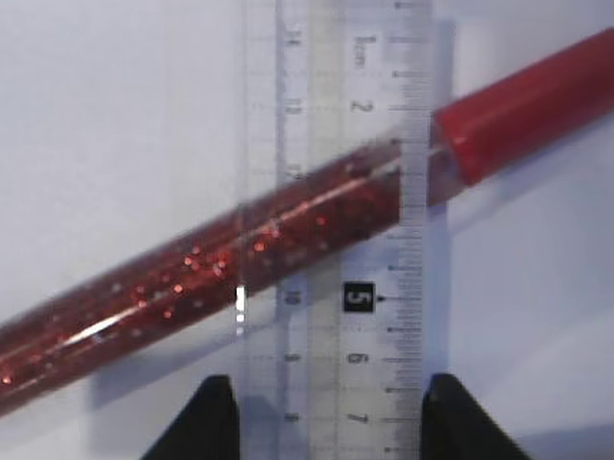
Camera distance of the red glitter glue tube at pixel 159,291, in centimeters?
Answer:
About 12.0 cm.
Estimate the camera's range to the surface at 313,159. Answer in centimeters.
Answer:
Roughly 11.8 cm.
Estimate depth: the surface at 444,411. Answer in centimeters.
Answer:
The camera is 10.0 cm from the surface at 444,411.
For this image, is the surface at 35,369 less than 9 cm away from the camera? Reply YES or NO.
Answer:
NO
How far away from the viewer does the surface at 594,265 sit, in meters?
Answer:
Approximately 0.127 m.
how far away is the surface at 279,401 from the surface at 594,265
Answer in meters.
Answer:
Just about 0.062 m.
